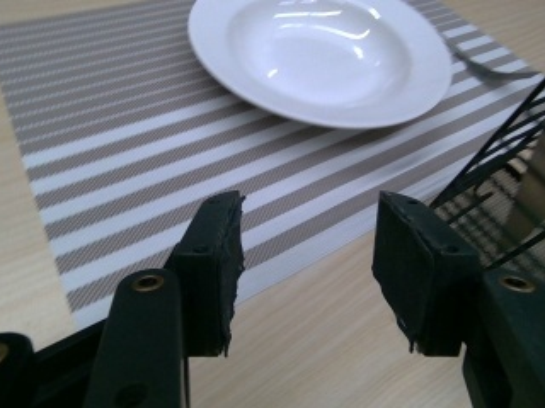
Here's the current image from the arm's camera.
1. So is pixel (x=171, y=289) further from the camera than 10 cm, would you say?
No.
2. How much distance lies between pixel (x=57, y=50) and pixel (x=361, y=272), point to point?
Roughly 28.8 cm in a straight line.
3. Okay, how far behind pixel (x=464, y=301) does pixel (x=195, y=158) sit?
By about 17.8 cm.
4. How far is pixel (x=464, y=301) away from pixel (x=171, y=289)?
That's roughly 5.7 cm.
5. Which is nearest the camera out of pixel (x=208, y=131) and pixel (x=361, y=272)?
That would be pixel (x=361, y=272).
